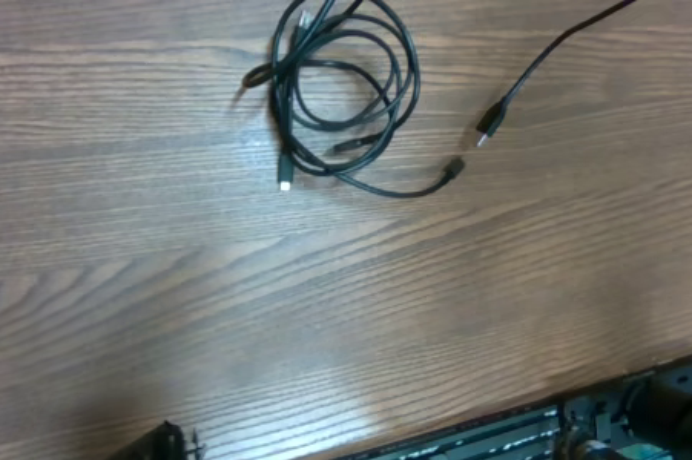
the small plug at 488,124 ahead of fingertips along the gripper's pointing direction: 16.4 in
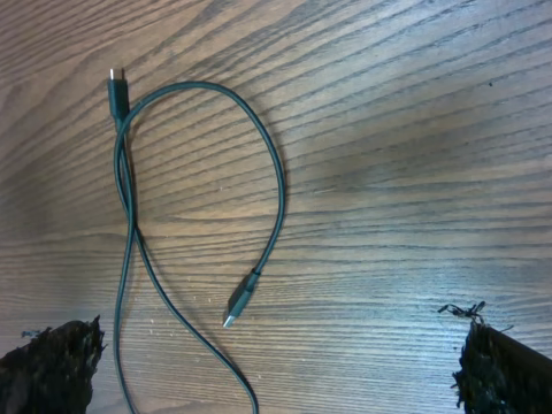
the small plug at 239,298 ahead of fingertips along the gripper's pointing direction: 5.1 in
